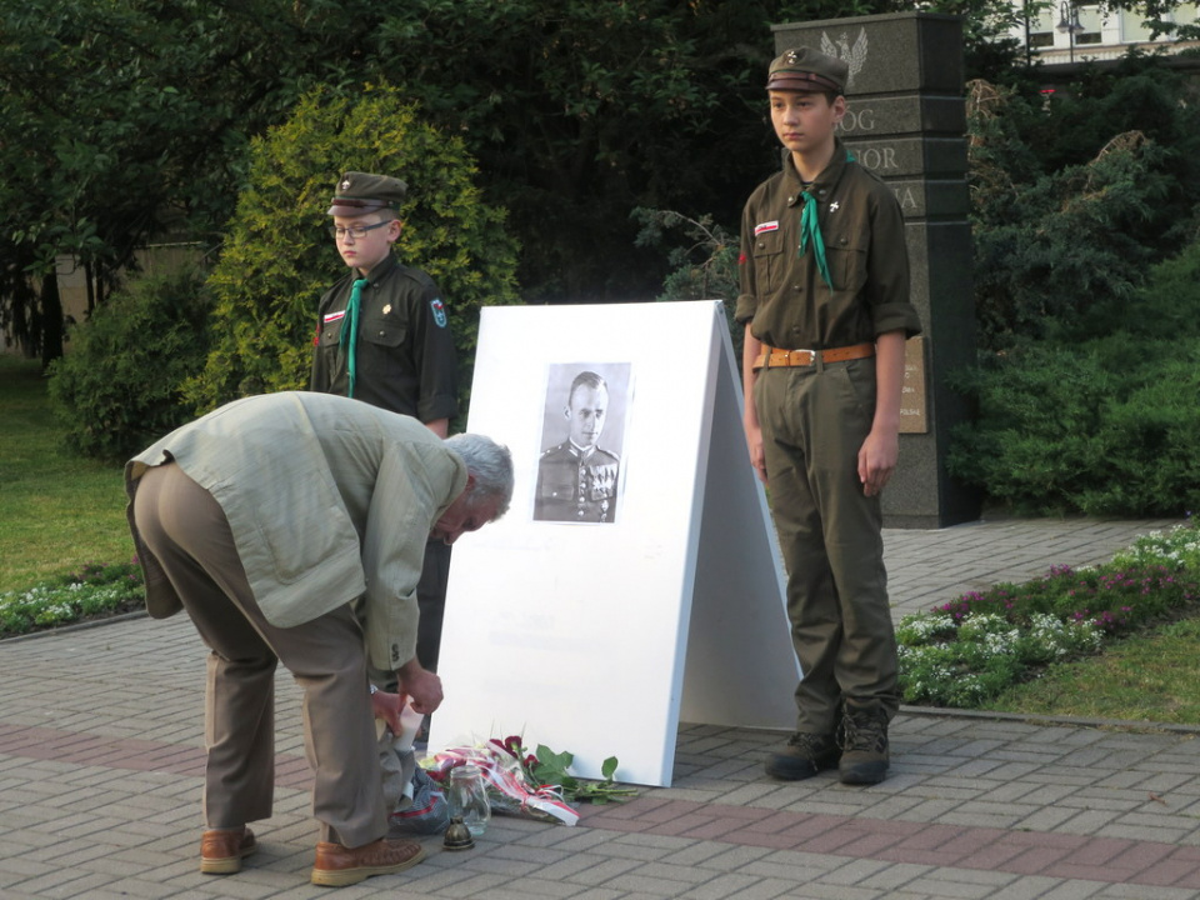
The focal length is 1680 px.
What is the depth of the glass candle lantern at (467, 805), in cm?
496.5
